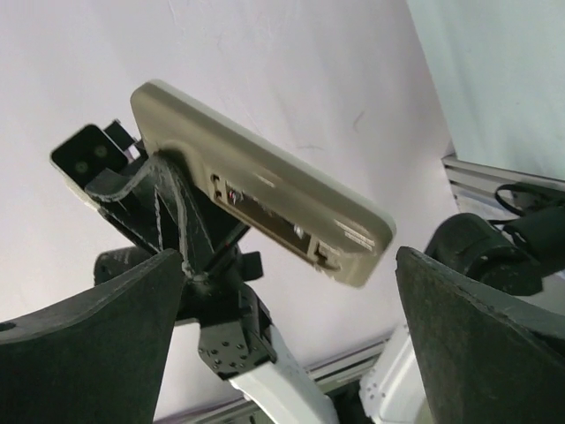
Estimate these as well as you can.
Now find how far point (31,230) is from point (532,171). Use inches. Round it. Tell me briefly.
Straight-line distance, point (532,171) to point (31,230): 31 inches.
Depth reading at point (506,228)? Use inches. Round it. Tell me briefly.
Point (506,228) has a depth from the camera of 15 inches.
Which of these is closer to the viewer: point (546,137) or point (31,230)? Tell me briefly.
Between point (31,230) and point (546,137), the nearer to the camera turns out to be point (546,137).
